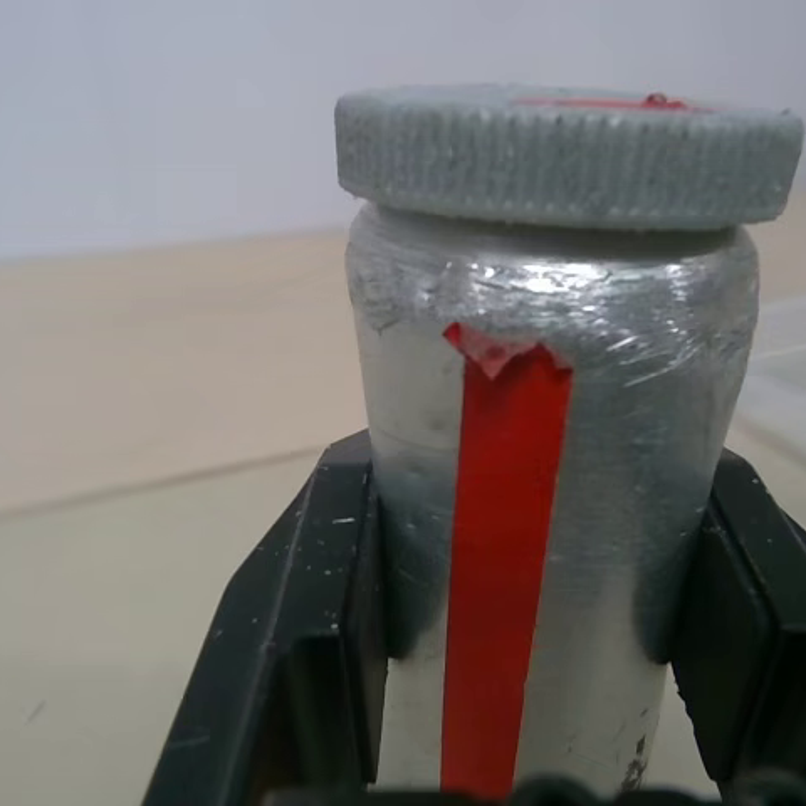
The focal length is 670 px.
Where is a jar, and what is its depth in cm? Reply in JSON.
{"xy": [544, 487], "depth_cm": 6.2}
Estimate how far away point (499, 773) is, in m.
0.077
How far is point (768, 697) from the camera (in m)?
0.063
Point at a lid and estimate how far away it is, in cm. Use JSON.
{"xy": [570, 153], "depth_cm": 5.4}
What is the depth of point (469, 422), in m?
0.061
